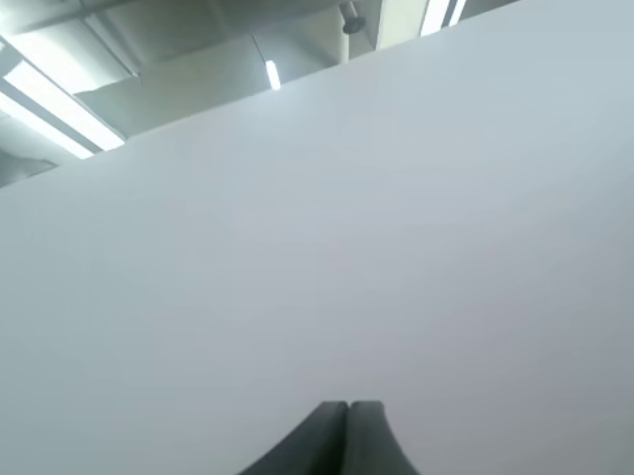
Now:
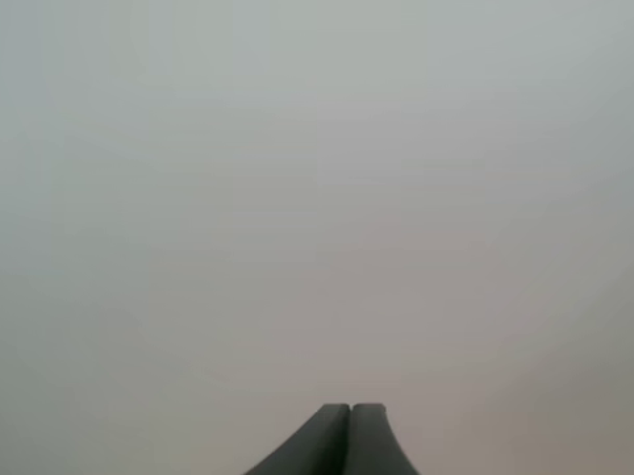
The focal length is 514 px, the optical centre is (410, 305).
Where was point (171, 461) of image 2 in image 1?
out of view
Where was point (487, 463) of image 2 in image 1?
out of view
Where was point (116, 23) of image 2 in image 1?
[98, 470]
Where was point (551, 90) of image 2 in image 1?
[479, 422]
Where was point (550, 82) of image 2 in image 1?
[476, 416]
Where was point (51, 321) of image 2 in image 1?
out of view
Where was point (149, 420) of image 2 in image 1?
out of view
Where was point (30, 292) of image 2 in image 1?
out of view
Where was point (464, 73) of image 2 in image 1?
[407, 429]
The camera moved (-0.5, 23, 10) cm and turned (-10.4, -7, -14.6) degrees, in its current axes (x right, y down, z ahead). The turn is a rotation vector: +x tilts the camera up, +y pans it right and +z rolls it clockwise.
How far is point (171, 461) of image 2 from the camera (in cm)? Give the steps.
Match in image 1: out of view, so can't triangulate
Estimated depth ≈ 50.7 cm
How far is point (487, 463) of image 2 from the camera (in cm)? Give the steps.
Match in image 1: out of view, so can't triangulate
Estimated depth ≈ 49.8 cm
